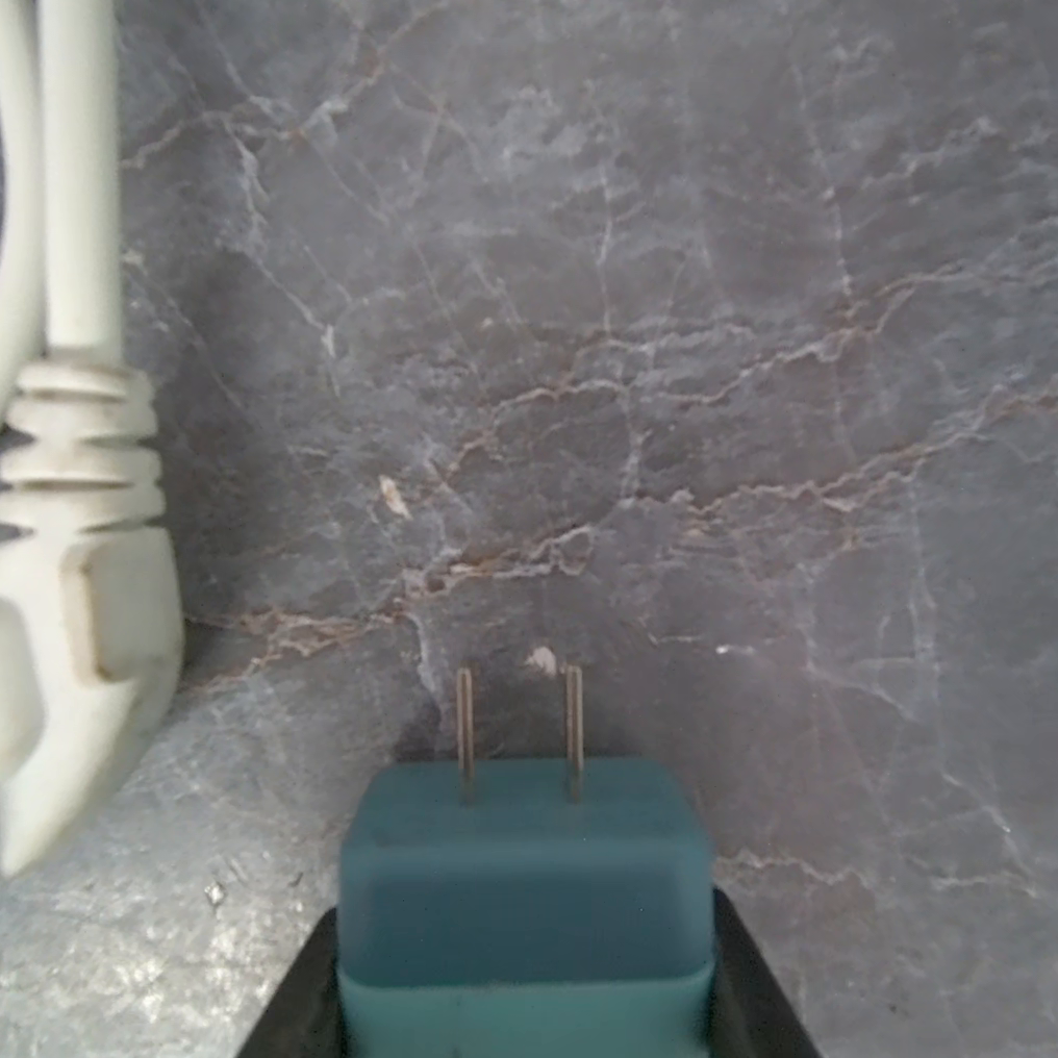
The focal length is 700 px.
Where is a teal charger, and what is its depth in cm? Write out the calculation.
Pixel: (521, 878)
Endpoints: (338, 941), (713, 941)
Size in pixels = 713 - 338 = 375 px
Physical size ≈ 4.0 cm
Depth = focal length × physical size / size in pixels = 700 × 4.0 / 375 = 7.5 cm
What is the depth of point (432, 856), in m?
0.075
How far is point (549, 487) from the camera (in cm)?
9.8
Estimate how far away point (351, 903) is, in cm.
7.5
